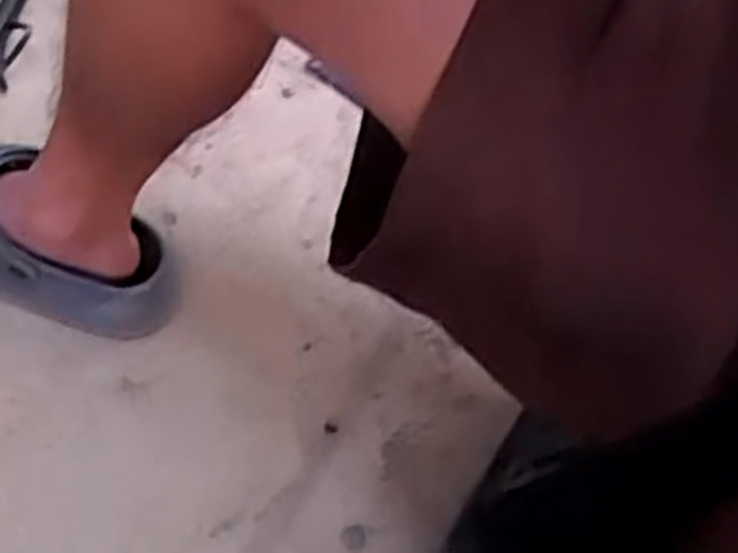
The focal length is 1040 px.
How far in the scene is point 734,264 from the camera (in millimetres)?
432

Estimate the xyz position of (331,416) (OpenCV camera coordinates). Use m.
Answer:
(-0.031, 0.099, 0.753)

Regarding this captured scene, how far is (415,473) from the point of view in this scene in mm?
754

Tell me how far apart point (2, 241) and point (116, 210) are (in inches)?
3.86

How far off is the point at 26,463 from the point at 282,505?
17.5 centimetres

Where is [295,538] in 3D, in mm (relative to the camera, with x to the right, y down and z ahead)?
(-53, 174, 708)

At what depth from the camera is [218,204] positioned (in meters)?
0.811

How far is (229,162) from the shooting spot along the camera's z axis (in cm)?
82.8

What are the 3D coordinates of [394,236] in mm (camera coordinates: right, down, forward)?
(8, -17, 469)

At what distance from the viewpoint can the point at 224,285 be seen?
2.526 feet

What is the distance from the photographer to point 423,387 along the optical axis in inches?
30.87

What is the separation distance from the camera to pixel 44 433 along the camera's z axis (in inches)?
26.98

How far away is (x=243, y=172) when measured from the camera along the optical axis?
32.62 inches

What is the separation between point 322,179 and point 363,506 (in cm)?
26.3

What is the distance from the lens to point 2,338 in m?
0.710
